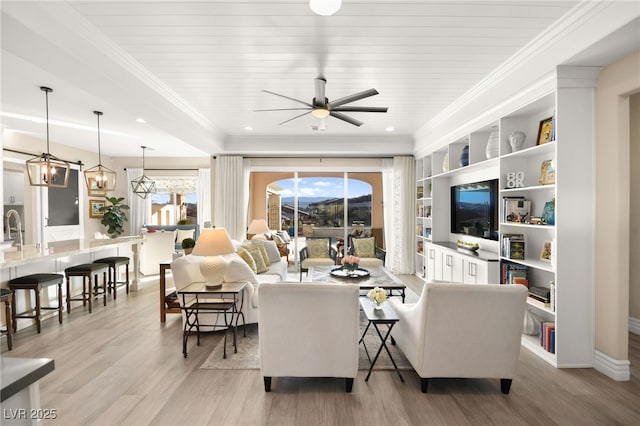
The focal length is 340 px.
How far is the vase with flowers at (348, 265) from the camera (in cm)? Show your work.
Edges: (349, 255), (349, 273)
Physical size ≈ 23.6 cm
Size in the image = 273 − 255 = 18 px
Distance from the camera = focal length × physical size / size in the image = 340 × 23.6 / 18 = 445.8 cm
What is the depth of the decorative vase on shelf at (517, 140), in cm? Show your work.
Edges: (516, 130), (516, 151)
Physical size ≈ 22.7 cm
Size in the image = 151 − 130 = 21 px
Distance from the camera = focal length × physical size / size in the image = 340 × 22.7 / 21 = 367.5 cm
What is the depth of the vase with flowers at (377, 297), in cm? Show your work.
Edges: (370, 290), (381, 308)
Physical size ≈ 18.1 cm
Size in the image = √((381 − 370)² + (308 − 290)²) = 21 px
Distance from the camera = focal length × physical size / size in the image = 340 × 18.1 / 21 = 293.0 cm
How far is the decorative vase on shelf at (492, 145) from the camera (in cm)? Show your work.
Edges: (492, 132), (492, 158)
Physical size ≈ 32.2 cm
Size in the image = 158 − 132 = 26 px
Distance from the camera = focal length × physical size / size in the image = 340 × 32.2 / 26 = 421.1 cm
